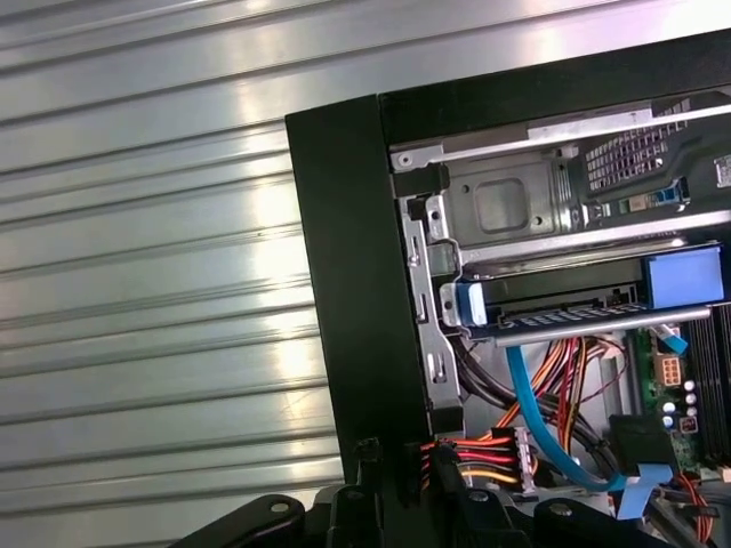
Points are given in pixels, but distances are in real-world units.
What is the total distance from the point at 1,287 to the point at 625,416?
45.3 centimetres

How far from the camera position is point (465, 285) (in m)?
0.182

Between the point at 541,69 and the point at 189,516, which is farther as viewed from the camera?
the point at 189,516

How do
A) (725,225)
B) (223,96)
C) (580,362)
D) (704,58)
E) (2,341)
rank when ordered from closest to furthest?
(704,58) → (725,225) → (580,362) → (223,96) → (2,341)

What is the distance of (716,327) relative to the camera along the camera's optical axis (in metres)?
0.307

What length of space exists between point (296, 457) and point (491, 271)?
246mm

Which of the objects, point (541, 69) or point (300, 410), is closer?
point (541, 69)

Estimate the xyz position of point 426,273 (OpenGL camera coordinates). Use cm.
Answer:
(2.4, 0.2, -17.4)

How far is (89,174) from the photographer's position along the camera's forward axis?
364mm

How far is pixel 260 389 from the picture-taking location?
1.180 feet

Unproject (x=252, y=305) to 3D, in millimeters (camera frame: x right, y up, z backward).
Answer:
(-89, -20, -358)

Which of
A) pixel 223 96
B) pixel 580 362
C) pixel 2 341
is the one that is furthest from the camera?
pixel 2 341

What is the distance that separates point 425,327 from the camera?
0.574 ft

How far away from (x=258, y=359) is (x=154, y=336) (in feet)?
0.289

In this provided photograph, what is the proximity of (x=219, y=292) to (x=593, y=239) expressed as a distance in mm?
275

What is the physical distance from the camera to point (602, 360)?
32.9 centimetres

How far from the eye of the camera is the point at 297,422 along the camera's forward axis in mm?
359

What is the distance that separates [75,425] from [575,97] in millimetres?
426

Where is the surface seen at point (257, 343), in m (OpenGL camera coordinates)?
(-0.086, -0.050, -0.359)

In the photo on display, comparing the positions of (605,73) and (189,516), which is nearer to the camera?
(605,73)

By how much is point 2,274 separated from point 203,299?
175mm

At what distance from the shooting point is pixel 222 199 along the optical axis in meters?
0.356

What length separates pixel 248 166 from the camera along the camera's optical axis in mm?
353
